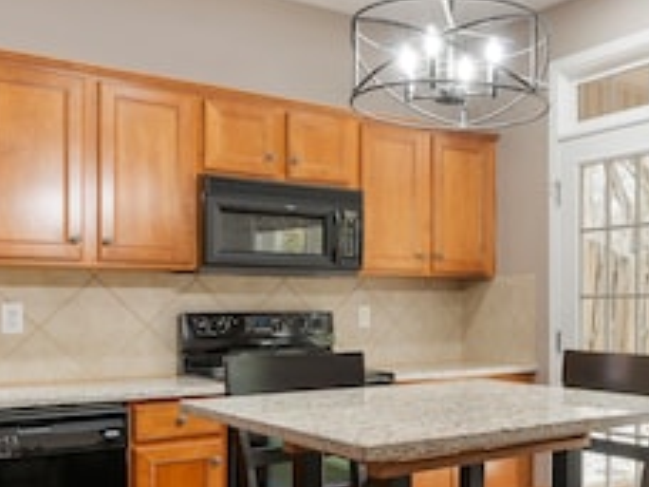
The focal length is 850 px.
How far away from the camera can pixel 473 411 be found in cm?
206

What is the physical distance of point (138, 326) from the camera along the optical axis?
406 centimetres

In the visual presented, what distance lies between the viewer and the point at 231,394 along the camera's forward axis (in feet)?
8.82

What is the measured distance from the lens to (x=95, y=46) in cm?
409

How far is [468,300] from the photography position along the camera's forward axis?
16.0ft

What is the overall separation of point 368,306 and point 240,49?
143cm

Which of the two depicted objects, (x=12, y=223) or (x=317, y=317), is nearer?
(x=12, y=223)

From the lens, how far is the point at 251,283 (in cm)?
431

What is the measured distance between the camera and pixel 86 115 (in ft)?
12.2

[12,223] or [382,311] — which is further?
[382,311]

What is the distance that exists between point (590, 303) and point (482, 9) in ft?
5.48

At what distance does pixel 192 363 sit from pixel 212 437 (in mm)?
637

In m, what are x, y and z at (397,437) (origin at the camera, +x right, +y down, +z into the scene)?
(0.15, 0.38, 1.67)

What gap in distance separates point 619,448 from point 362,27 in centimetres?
298

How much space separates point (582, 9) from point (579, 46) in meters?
0.19

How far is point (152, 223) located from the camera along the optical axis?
3.84 m

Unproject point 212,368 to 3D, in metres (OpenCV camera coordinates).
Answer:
(-0.48, 0.58, 4.07)

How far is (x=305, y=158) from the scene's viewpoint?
13.6 ft

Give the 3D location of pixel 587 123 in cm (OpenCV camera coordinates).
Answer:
(131, -60, 409)

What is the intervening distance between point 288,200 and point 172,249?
0.56 m
